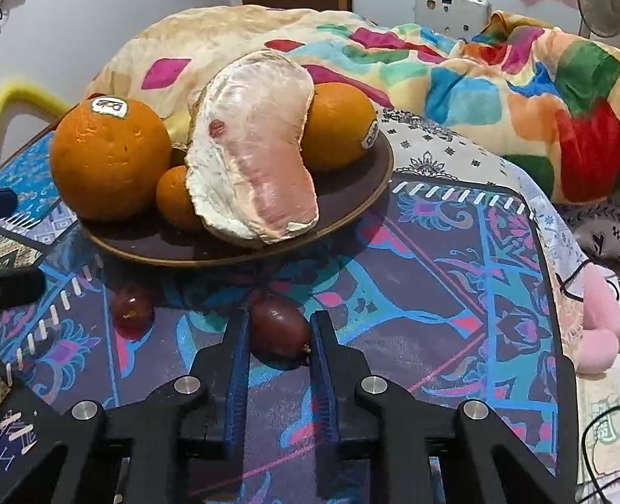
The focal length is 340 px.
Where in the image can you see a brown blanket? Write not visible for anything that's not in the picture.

not visible

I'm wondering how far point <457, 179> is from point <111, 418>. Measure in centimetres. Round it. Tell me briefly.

The distance is about 22 centimetres.

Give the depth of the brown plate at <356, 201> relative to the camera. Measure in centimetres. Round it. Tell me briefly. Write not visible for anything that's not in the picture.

It's roughly 15 centimetres from the lens.

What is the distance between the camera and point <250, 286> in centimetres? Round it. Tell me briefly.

Its depth is about 15 centimetres.

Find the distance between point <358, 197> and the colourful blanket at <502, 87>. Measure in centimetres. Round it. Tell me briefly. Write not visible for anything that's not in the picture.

That's roughly 46 centimetres.

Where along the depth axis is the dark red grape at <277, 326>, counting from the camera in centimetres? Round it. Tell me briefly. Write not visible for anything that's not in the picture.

Estimated at 12 centimetres.

